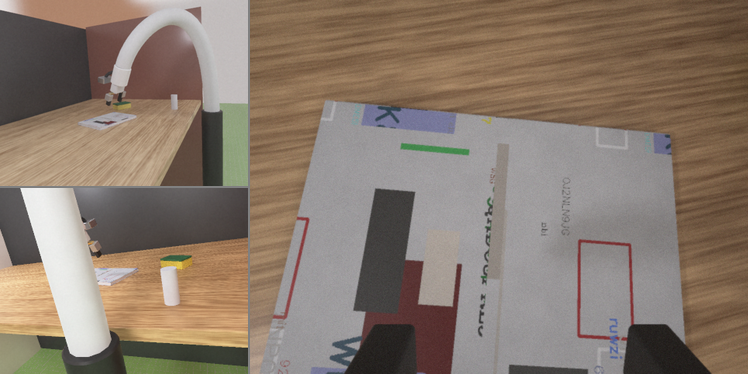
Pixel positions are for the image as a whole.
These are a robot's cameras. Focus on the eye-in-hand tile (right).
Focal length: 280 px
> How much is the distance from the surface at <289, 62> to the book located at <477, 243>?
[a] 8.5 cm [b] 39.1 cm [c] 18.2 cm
[c] 18.2 cm
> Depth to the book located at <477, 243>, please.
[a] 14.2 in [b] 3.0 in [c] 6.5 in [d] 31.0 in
[c] 6.5 in
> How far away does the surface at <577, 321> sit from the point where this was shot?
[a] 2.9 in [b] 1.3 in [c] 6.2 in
[c] 6.2 in
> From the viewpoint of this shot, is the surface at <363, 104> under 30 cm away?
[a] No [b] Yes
[b] Yes
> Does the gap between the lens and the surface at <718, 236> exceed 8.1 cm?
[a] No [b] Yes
[b] Yes
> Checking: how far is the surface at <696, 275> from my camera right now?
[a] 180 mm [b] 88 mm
[a] 180 mm
